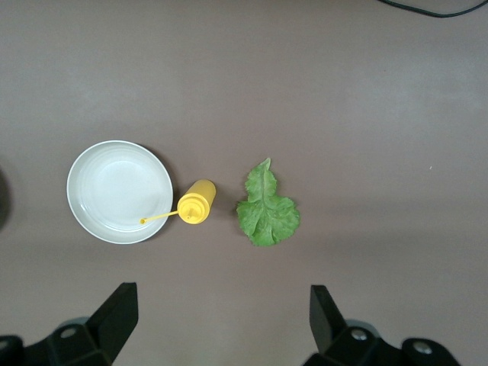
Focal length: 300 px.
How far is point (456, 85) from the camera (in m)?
0.55
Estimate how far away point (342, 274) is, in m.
0.61
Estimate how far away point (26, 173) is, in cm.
56.9
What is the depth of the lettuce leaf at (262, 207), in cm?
59.1
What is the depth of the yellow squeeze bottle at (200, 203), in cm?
44.0
